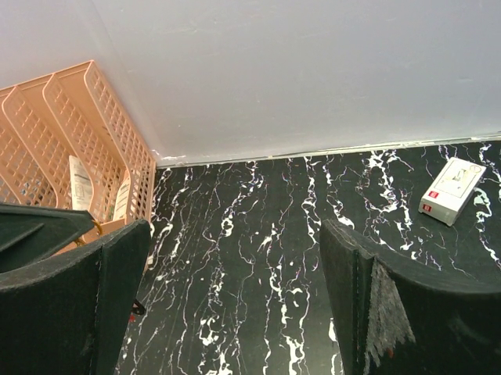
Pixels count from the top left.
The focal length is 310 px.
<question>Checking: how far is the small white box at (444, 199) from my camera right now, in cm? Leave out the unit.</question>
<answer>47.6</answer>
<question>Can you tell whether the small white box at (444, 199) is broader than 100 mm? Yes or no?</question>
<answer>no</answer>
